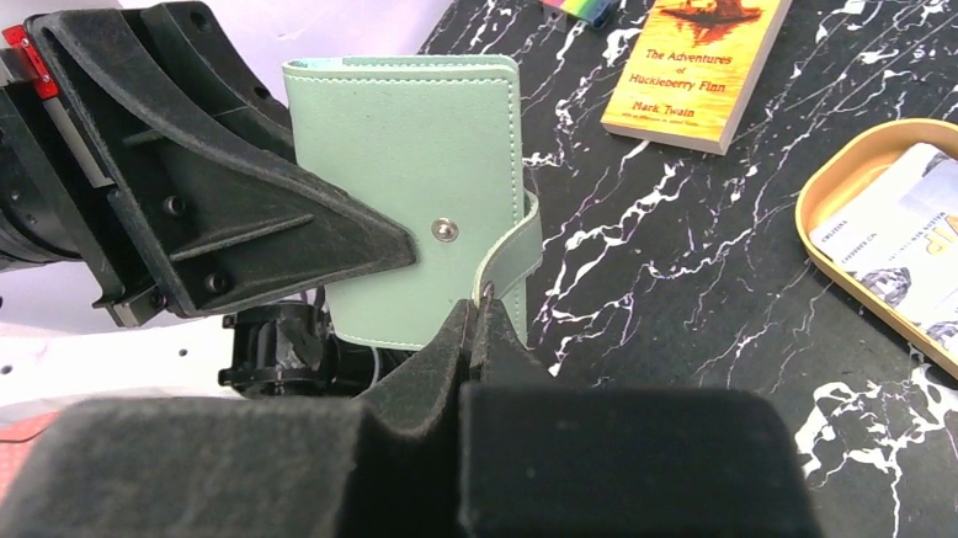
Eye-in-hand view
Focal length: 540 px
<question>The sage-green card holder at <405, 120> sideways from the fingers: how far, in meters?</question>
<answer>Left 0.02 meters</answer>
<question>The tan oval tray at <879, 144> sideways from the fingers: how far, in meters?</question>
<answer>Right 0.24 meters</answer>
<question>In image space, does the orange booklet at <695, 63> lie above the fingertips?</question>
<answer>Yes</answer>
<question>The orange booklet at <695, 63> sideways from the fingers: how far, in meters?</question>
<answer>Right 0.16 meters</answer>
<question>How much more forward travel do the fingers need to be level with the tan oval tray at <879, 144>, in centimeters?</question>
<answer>17 centimeters</answer>
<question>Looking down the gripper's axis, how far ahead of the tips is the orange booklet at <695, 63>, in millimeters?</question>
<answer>299 millimeters</answer>
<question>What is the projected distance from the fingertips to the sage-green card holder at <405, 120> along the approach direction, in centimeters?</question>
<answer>5 centimeters</answer>
